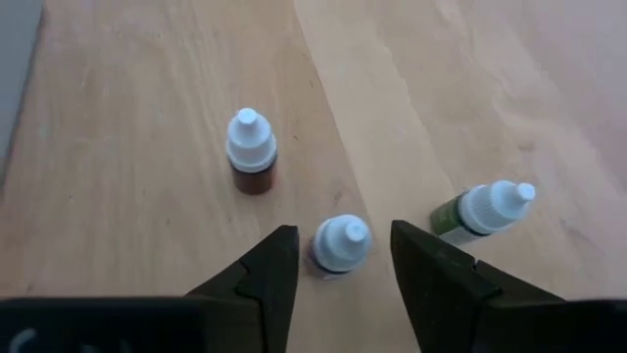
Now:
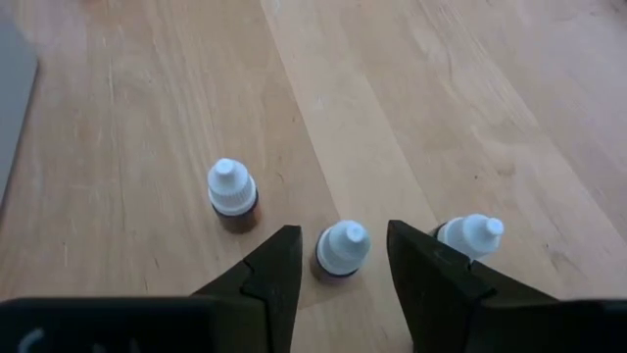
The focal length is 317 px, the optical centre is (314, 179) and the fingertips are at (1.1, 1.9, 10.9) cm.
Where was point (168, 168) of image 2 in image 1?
[180, 124]
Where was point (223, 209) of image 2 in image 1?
[241, 164]
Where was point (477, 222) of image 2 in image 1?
[505, 188]
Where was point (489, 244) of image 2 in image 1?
[517, 211]
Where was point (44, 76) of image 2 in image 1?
[48, 27]
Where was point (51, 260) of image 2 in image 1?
[57, 215]
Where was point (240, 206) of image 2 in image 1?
[259, 162]
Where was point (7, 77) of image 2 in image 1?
[9, 24]
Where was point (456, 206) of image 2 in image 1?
[474, 177]
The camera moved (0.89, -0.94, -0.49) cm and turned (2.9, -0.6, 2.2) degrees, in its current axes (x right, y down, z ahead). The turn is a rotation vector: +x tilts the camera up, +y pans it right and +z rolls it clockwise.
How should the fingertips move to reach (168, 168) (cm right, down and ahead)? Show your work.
In image 1: (180, 124)
Lens distortion: small
With the camera's turn undone = (180, 124) rotated by (-2.9, 0.6, -2.2) degrees = (183, 146)
Parallax in y = 146 - 168 = -22 px
Pixels from centre = 146 - 179 = -33 px
Depth = (focal length * move down - pixels from centre * move ahead) / parallax = (317 * (-0.94) - (-33) * (-0.49)) / (-22) = (-297.98 - 16.17) / (-22) = -314.15 / (-22) = 14.3 cm
Right of the camera = (x - centre x) * depth / focal length = (168 - 314) * 14.3 / 317 = -6.6 cm
Down from the camera = (y - centre y) * depth / focal length = (168 - 179) * 14.3 / 317 = -0.5 cm
Offset = (right, down, depth) - fingertips = (-6.6, -0.5, 14.3) - (1.1, 1.9, 10.9) = (-7.7, -2.4, 3.4) cm
If I closed now, would that point be between the fingertips? no
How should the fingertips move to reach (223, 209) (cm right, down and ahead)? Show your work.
In image 1: (241, 164)
Lens distortion: small
With the camera's turn undone = (241, 164) rotated by (-2.9, 0.6, -2.2) degrees = (244, 183)
Parallax in y = 183 - 209 = -26 px
Pixels from centre = 183 - 179 = 4 px
Depth = (focal length * move down - pixels from centre * move ahead) / parallax = (317 * (-0.94) - 4 * (-0.49)) / (-26) = (-297.98 - (-1.96)) / (-26) = -296.02 / (-26) = 11.4 cm
Right of the camera = (x - centre x) * depth / focal length = (223 - 314) * 11.4 / 317 = -3.3 cm
Down from the camera = (y - centre y) * depth / focal length = (209 - 179) * 11.4 / 317 = 1.1 cm
Offset = (right, down, depth) - fingertips = (-3.3, 1.1, 11.4) - (1.1, 1.9, 10.9) = (-4.4, -0.8, 0.5) cm
If I closed now, would that point be between the fingertips? maybe
